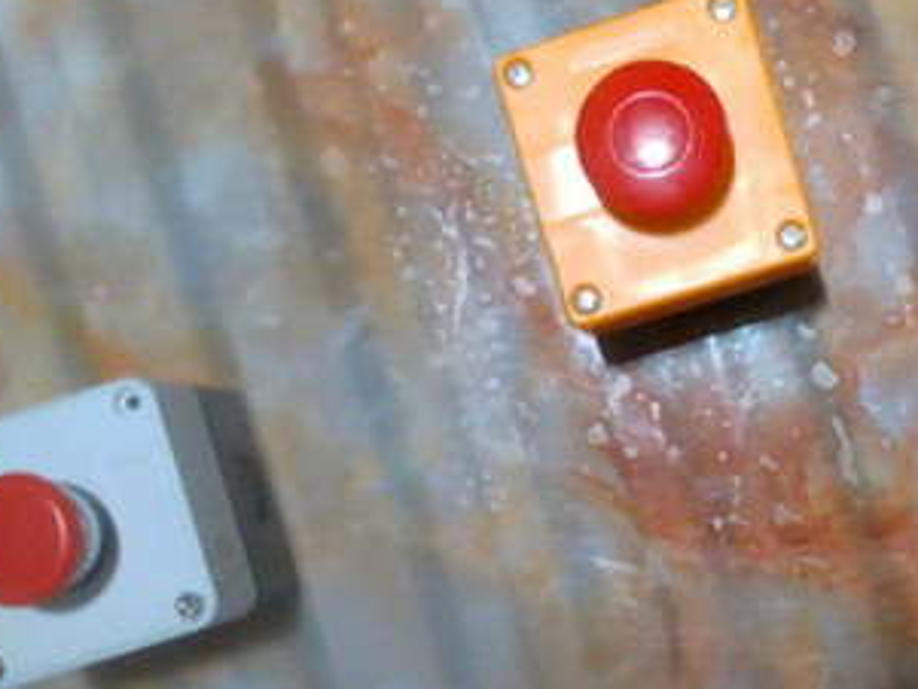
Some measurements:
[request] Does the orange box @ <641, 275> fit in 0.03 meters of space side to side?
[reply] No
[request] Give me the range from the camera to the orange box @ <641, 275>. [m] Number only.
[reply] 0.374
